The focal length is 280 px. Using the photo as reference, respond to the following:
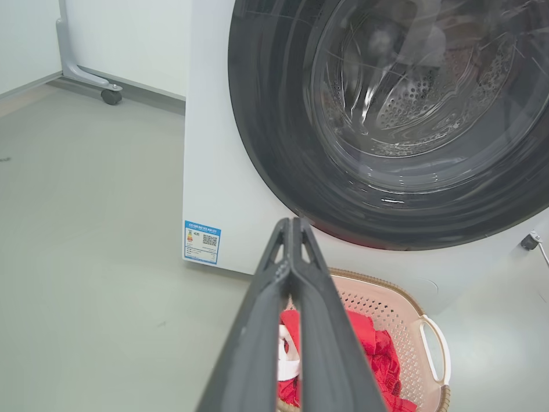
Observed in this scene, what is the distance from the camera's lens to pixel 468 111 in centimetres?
39.4

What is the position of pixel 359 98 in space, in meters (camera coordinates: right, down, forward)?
(0.121, -0.152, 0.402)

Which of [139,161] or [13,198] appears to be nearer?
[13,198]

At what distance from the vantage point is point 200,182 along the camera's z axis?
485mm

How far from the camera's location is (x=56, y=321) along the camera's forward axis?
49.3 cm

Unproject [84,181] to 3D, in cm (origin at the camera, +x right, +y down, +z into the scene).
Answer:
(-49.5, -6.3, 75.7)

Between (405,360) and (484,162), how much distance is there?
14.40 inches

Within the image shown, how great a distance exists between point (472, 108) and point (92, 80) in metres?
1.27

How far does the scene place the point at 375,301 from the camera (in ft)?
1.76

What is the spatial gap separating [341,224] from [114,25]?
1.10 meters

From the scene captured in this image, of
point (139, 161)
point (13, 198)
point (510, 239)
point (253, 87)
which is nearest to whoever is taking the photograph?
point (253, 87)

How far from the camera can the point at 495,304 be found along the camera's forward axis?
791 mm

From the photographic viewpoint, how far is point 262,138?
396mm

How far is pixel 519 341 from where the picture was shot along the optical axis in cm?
70.6

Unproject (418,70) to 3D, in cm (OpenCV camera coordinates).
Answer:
(19.2, -18.1, 37.3)

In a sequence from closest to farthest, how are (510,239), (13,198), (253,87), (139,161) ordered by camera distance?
(253,87)
(510,239)
(13,198)
(139,161)

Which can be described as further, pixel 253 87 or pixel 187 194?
pixel 187 194

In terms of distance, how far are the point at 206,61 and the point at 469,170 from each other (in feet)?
1.33

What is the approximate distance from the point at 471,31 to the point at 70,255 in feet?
2.55

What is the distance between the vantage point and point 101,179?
0.78 metres

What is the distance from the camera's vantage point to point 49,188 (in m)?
0.71

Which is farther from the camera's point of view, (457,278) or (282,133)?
(457,278)
